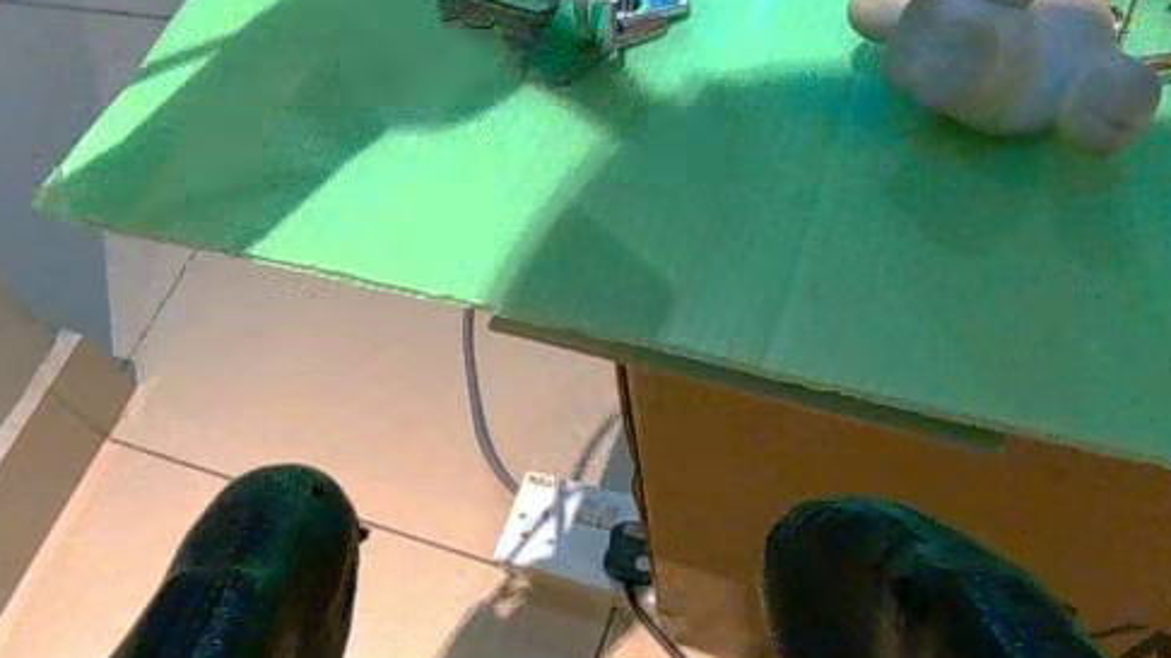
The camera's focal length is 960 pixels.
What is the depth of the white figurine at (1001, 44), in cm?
15.3
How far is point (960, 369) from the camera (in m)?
0.151
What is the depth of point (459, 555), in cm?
78.4
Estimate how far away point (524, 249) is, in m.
0.180
